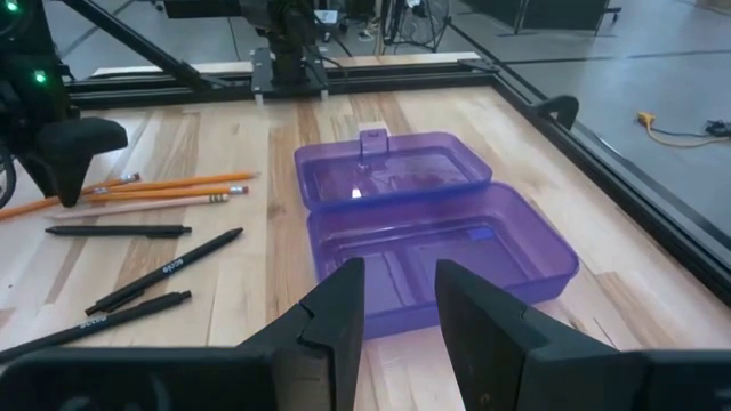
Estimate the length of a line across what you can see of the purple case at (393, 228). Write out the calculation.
Actual size ≈ 21.7 cm
Endpoints: (312, 247), (524, 200)
Apparent size = √((524 - 312)² + (247 - 200)²) = 217 px
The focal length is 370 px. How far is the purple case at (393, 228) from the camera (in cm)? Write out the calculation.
Distance = focal length × actual size / apparent size = 370 × 21.7 / 217 = 37.0 cm
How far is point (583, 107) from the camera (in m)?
2.634
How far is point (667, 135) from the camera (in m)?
2.382
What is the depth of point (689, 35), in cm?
390.8
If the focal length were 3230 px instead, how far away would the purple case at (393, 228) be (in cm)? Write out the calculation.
Distance = focal length × actual size / apparent size = 3230 × 21.7 / 217 = 323.0 cm
